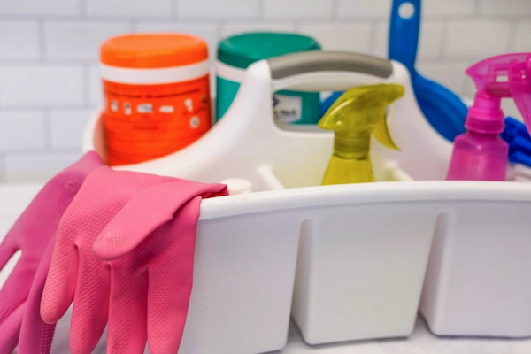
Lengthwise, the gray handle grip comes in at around 0.10 m.
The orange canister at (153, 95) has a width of 0.09 m.
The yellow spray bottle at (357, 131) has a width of 0.06 m.
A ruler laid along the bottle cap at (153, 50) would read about 0.09 m.
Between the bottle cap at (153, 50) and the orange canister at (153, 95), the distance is 0.04 m.
